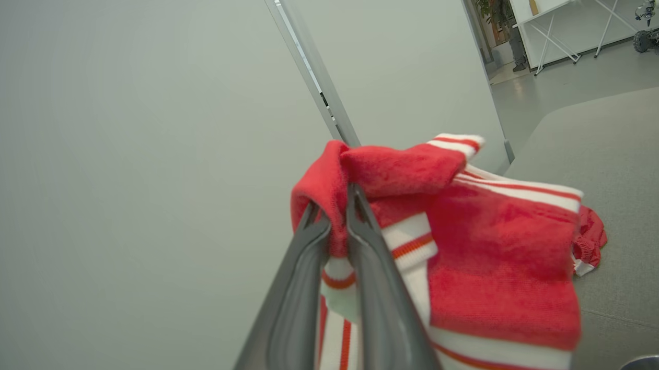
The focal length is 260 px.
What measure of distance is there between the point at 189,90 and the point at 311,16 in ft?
1.339

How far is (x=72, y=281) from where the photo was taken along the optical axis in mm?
428

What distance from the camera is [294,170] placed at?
0.683 meters

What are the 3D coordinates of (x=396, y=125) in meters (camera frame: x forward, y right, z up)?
(0.893, 0.238, 0.210)

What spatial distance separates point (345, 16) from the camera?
78.6 cm

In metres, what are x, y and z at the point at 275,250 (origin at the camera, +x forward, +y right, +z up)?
(0.649, -0.140, -0.170)

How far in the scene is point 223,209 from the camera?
581 mm

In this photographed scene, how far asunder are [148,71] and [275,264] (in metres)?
0.509

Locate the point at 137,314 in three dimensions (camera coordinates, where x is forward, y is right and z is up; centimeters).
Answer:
(48.5, -38.9, -26.2)

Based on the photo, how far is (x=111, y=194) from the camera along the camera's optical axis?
464 millimetres

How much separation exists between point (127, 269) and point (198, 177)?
0.226m

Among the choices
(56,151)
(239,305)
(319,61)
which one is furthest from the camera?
(319,61)

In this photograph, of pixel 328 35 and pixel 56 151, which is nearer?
pixel 56 151

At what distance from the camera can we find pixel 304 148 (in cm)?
70.3

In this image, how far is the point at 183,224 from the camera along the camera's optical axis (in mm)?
535

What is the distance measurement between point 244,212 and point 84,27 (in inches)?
18.17

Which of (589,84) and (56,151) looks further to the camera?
(589,84)

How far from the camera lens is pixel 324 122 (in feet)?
2.422

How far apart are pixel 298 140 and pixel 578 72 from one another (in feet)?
10.328

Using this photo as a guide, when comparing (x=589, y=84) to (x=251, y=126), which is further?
(x=589, y=84)

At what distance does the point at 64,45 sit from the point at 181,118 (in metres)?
0.221

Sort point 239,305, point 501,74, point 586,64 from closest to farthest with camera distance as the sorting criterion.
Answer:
point 239,305 → point 586,64 → point 501,74

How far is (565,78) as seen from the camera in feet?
7.774
